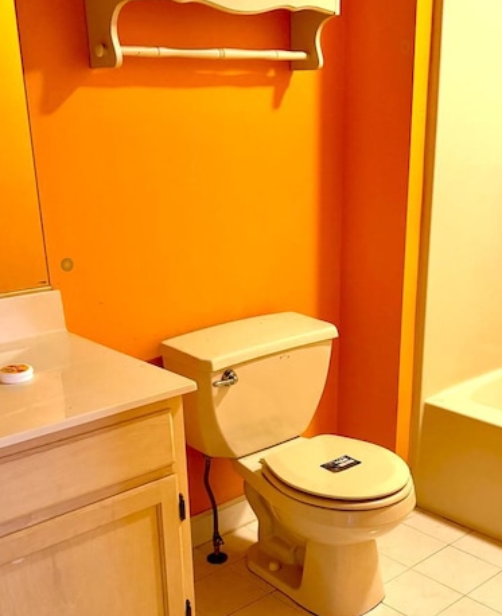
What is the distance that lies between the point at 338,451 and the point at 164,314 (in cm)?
64

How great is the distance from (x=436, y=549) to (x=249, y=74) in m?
1.57

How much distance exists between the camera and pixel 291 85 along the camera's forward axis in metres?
2.38

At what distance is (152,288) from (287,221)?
1.73 feet

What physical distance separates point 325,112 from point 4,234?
1.11 metres

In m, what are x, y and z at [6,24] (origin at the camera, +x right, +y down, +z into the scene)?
(-0.54, -0.62, 1.83)

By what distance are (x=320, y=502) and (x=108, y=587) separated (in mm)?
590

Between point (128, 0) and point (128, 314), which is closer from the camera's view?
point (128, 0)

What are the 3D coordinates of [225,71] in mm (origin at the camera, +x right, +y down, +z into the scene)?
(-67, -649, 2223)

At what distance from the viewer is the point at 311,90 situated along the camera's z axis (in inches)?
96.4

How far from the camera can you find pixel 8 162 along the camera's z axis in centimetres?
189

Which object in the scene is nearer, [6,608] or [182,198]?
[6,608]

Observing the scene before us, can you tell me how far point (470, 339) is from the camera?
2.65 meters

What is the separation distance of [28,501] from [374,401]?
144cm

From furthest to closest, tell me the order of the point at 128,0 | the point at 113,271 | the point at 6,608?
the point at 113,271
the point at 128,0
the point at 6,608

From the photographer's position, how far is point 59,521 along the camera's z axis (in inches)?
59.4

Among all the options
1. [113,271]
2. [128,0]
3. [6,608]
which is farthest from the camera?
[113,271]

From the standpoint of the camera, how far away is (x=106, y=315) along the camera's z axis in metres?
2.12

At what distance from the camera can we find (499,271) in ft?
8.77

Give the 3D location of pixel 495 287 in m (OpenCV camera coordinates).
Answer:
(0.86, -0.07, 2.68)

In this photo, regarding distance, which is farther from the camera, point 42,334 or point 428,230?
point 428,230

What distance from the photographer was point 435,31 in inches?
91.1

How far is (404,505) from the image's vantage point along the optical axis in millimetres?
1973
